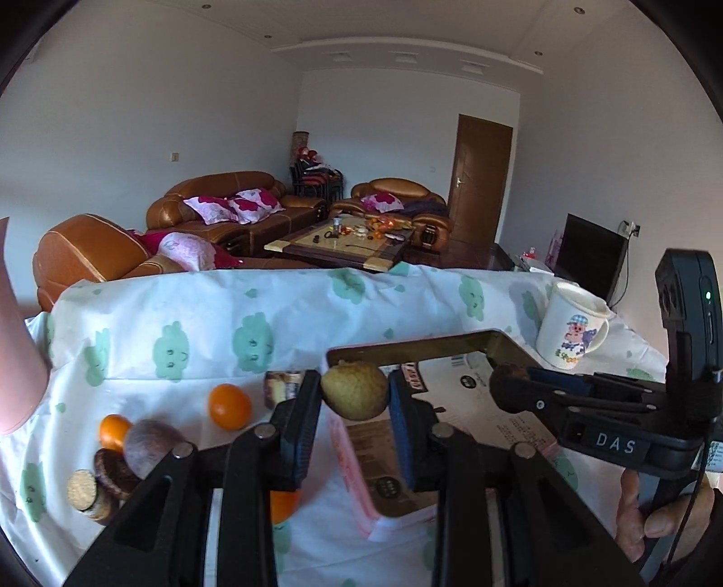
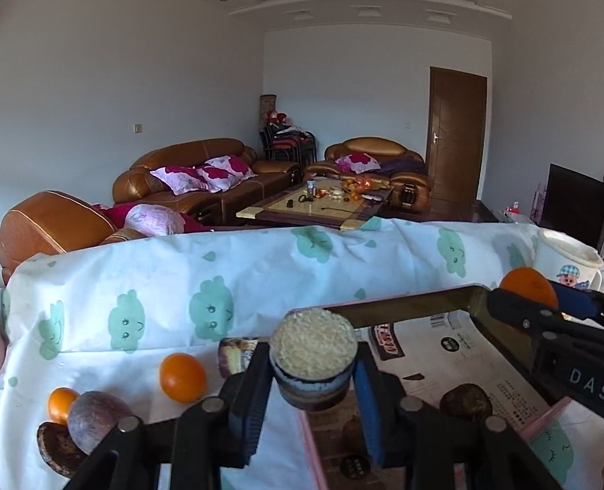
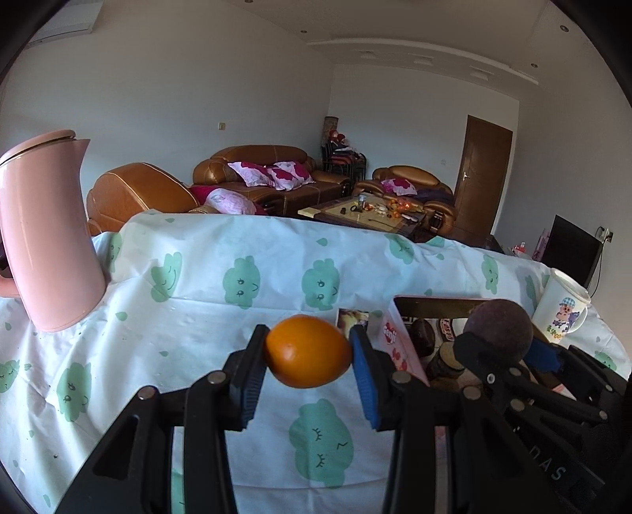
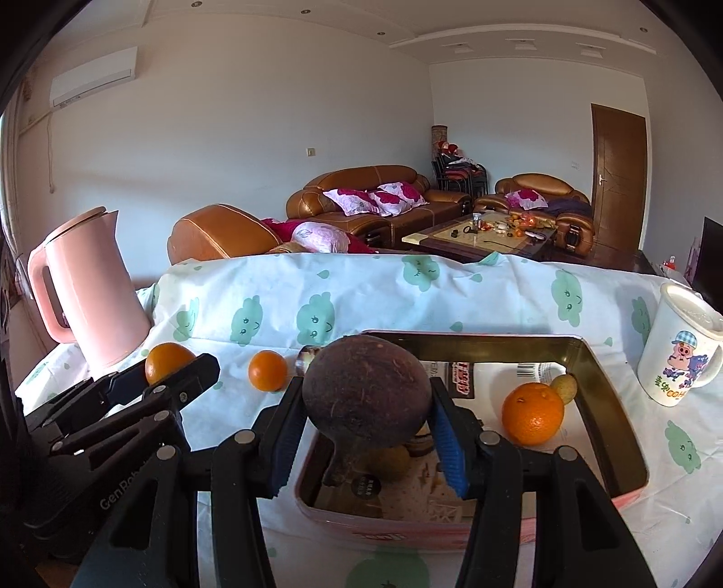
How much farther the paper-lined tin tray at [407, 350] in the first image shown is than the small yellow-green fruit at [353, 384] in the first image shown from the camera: 15 cm.
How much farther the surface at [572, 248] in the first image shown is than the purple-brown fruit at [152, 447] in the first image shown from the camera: 143 cm.
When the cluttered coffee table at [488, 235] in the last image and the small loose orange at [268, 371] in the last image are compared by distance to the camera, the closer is the small loose orange.
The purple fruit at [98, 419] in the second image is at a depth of 11 cm.
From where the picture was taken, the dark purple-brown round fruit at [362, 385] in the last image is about 9 cm away.
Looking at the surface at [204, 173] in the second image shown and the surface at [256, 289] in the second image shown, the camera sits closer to the surface at [256, 289] in the second image shown.
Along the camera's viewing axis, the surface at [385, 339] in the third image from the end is 23 cm out.
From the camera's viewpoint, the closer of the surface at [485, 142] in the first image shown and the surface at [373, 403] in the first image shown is the surface at [373, 403] in the first image shown.
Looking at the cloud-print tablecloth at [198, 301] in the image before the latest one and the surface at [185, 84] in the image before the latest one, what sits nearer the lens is the cloud-print tablecloth at [198, 301] in the image before the latest one.
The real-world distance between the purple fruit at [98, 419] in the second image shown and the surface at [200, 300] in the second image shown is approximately 15 cm.
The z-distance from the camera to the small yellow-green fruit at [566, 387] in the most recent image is 17 cm.
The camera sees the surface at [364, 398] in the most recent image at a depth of 9 cm.
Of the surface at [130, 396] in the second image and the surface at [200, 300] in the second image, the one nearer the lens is the surface at [130, 396] in the second image.
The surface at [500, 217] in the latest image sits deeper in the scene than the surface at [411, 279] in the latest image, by 176 cm.
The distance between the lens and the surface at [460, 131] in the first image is 342 cm.
